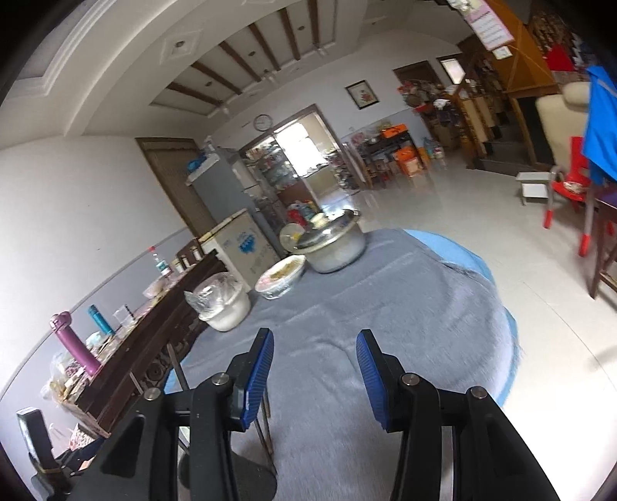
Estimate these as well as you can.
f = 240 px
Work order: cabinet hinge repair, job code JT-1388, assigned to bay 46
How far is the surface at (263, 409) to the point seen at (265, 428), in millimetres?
40
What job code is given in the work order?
JT-1388
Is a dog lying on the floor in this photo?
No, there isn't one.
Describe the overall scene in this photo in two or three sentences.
A gripper with blue fingertips faces a table with a grey cover, which holds a lidded pot and a few bowls. The view is tilted and shows a home interior with white walls, a pale shiny floor and a ceiling with dark wooden beams. Wooden furniture, a staircase and an open doorway can be seen around the room.
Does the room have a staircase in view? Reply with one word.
Yes
